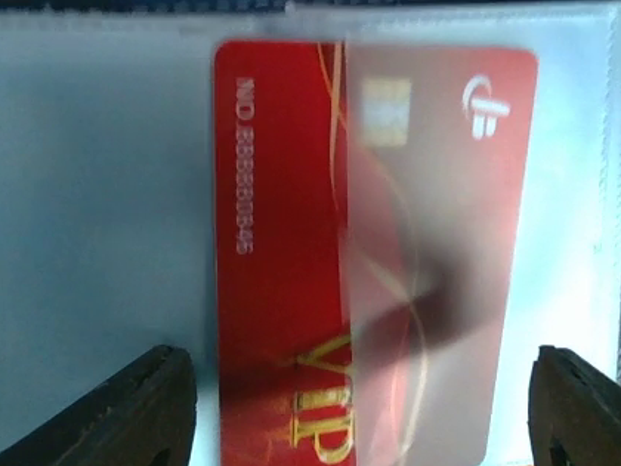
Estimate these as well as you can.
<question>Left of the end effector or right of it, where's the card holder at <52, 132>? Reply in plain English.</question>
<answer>Left, that's it.</answer>
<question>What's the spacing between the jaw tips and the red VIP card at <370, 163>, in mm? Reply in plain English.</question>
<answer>I'd put it at 37 millimeters.</answer>
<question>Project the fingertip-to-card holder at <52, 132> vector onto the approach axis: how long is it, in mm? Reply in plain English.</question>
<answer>I'd say 11 millimeters.</answer>
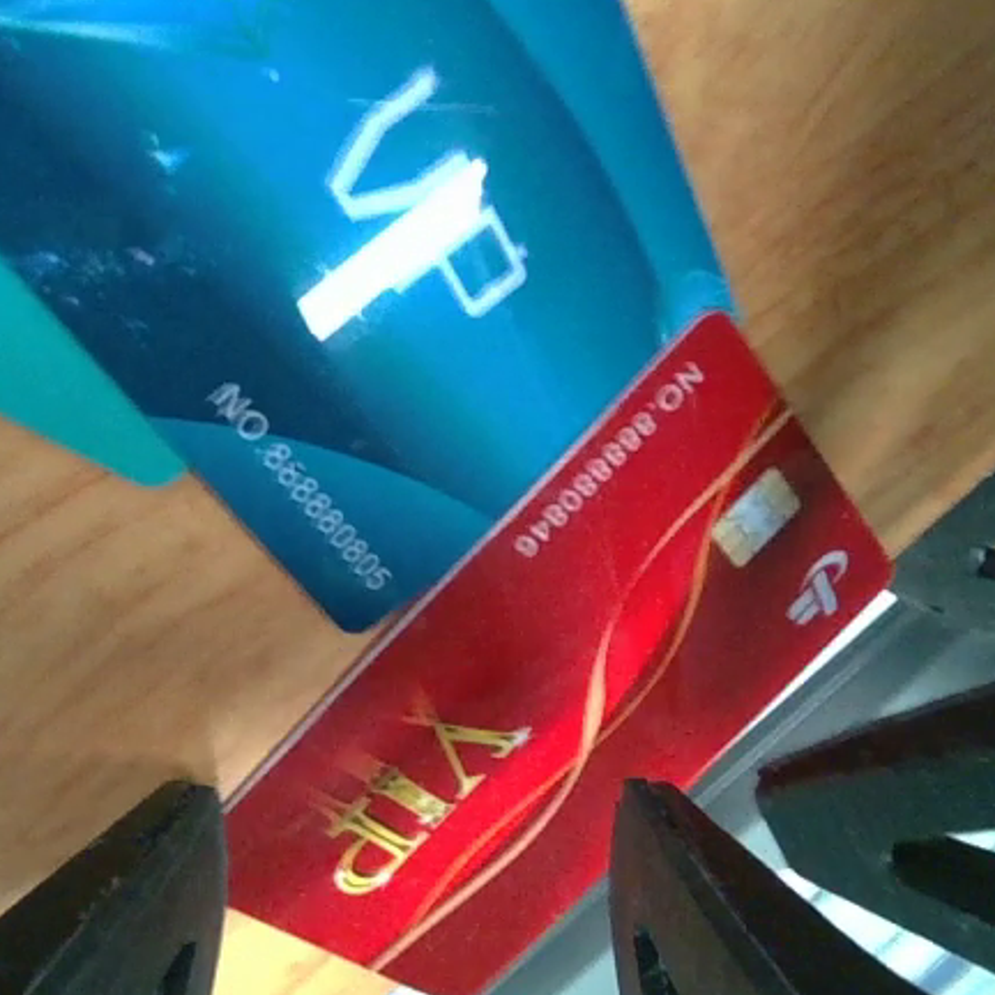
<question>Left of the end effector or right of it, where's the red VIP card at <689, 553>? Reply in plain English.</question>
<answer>Right, that's it.</answer>
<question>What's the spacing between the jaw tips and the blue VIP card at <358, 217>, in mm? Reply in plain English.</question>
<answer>I'd put it at 62 millimeters.</answer>
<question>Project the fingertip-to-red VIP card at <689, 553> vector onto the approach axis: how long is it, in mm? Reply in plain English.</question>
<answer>I'd say 23 millimeters.</answer>
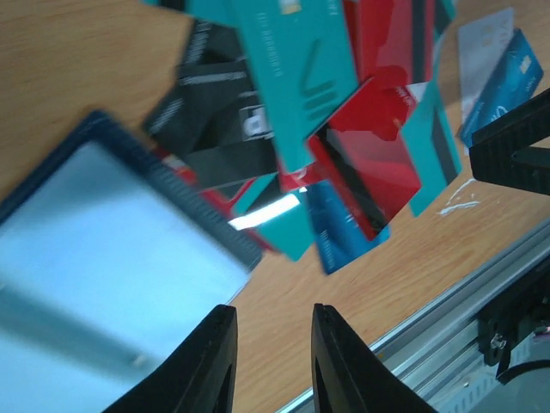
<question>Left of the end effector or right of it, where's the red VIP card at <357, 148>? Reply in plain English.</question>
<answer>Right, that's it.</answer>
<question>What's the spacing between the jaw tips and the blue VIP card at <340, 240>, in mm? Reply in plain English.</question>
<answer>I'd put it at 116 millimeters.</answer>
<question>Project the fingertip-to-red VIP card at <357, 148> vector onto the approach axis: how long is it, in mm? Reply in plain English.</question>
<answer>I'd say 112 millimeters.</answer>
